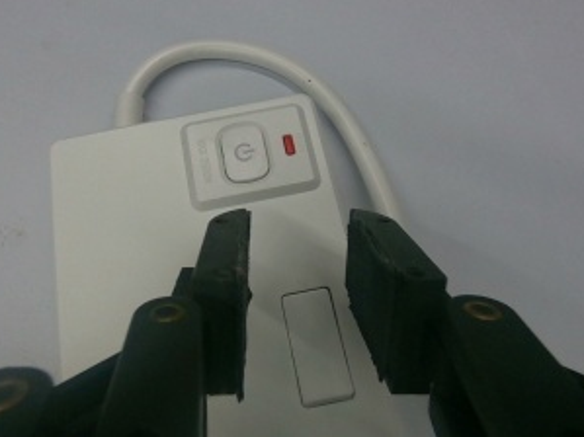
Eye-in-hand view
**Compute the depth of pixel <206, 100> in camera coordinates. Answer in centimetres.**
Close to 15.9 cm.

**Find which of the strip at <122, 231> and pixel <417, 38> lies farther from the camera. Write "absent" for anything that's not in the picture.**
Pixel <417, 38>, I'd say.

